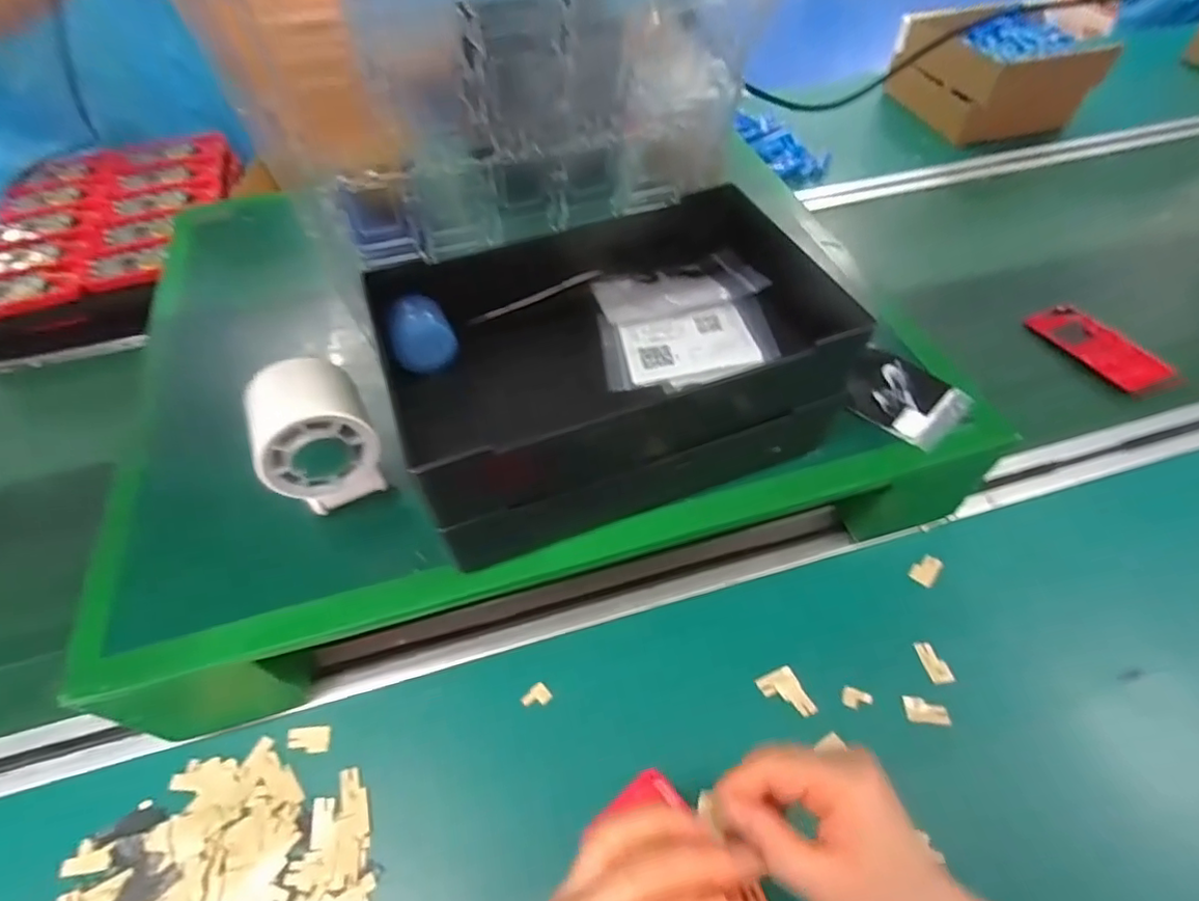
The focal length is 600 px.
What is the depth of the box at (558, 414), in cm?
40.0
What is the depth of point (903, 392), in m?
0.433
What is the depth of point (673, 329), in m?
0.377
